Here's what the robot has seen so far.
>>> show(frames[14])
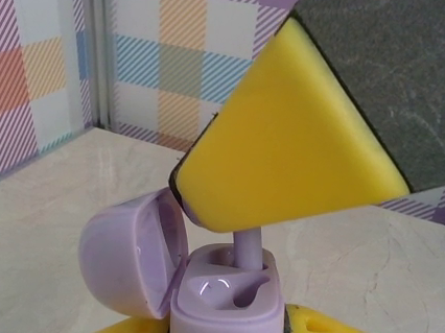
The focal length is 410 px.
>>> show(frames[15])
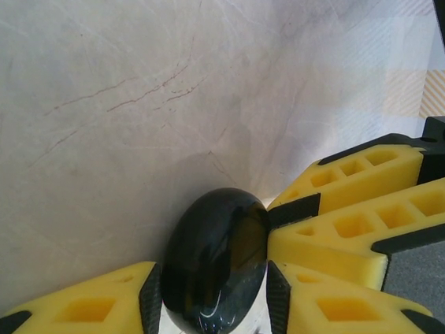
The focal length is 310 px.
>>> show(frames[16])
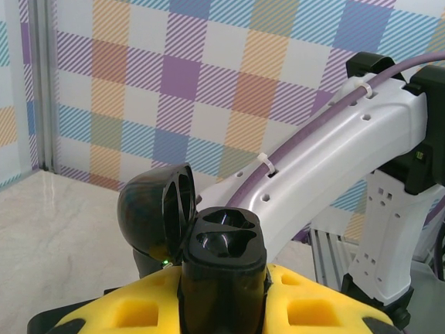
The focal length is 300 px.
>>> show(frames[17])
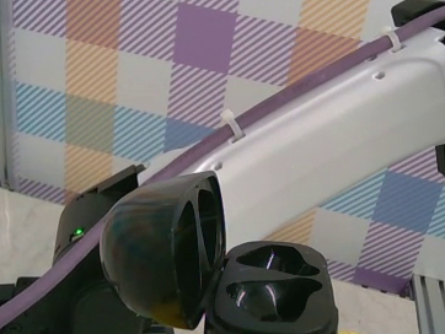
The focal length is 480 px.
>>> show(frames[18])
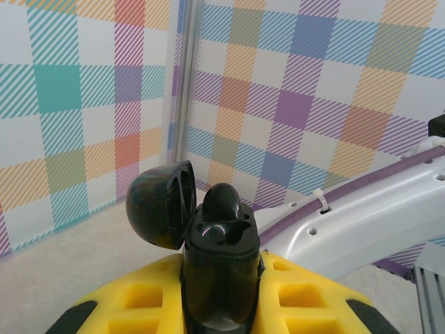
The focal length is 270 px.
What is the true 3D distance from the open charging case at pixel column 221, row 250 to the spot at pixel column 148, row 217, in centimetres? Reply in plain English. My estimate is 2.8 cm.
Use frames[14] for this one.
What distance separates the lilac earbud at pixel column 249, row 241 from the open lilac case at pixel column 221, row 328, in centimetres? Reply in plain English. About 2.6 cm apart.
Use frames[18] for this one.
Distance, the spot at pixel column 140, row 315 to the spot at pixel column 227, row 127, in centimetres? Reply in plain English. Best guess: 78.9 cm.
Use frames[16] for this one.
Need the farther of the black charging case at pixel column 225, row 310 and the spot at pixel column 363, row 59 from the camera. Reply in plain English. The farther one is the spot at pixel column 363, row 59.
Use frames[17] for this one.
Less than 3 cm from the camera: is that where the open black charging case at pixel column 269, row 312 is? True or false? false
